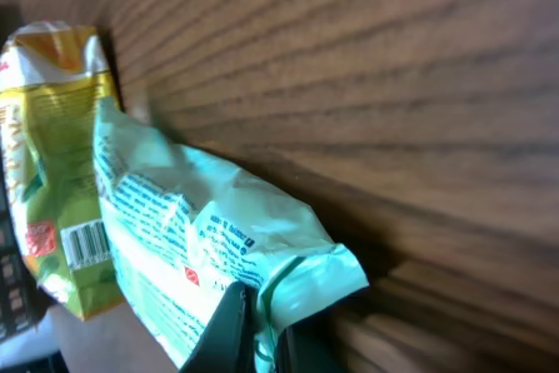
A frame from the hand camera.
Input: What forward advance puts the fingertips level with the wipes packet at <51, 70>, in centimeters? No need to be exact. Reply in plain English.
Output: The along-axis distance from the fingertips to the wipes packet at <51, 70> works out to 11 cm.
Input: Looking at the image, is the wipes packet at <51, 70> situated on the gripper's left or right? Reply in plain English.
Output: Measured against the claw, the wipes packet at <51, 70> lies left.
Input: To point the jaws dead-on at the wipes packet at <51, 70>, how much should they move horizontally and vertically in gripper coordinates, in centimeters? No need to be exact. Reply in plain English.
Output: Aligning the claw with the wipes packet at <51, 70> in the end effector's frame takes 9 cm to the left and 3 cm up.
